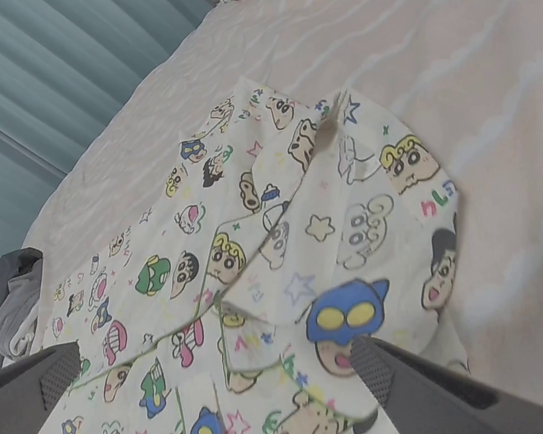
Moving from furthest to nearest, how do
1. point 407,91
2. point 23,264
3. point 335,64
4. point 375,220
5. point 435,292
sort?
point 23,264, point 335,64, point 407,91, point 375,220, point 435,292

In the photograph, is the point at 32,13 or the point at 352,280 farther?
the point at 32,13

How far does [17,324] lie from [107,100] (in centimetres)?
129.3

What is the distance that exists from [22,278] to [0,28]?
1.336m

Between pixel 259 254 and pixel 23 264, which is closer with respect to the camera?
pixel 259 254

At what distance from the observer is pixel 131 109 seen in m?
0.962

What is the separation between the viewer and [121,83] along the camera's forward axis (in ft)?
4.320

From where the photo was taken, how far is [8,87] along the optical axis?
1033mm

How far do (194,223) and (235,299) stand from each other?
0.114 meters

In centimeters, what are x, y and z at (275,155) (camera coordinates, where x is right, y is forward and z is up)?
(0.5, 27.7, 5.8)

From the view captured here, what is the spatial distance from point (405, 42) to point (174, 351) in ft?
1.229

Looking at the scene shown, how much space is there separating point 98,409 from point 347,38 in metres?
0.522

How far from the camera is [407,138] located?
18.3cm

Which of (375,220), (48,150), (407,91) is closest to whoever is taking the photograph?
(375,220)

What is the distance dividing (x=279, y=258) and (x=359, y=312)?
102mm

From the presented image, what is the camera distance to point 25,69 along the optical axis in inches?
40.78

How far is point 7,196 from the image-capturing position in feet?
4.378

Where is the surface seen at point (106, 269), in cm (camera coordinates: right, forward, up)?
(-25.1, 39.7, -8.4)

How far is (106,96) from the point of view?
1.324m

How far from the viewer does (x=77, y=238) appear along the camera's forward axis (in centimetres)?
58.7

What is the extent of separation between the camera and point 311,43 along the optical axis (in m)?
0.371

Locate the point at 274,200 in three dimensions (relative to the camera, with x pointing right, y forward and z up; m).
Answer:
(0.003, 0.265, 0.015)
